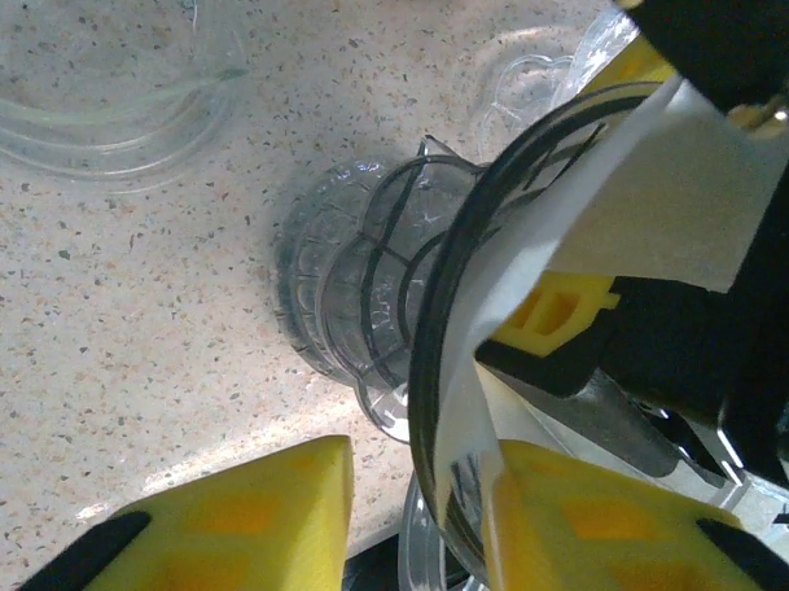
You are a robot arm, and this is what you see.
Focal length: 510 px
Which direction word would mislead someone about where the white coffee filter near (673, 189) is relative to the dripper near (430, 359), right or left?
left
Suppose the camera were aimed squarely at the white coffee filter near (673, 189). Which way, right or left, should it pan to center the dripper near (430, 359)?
left
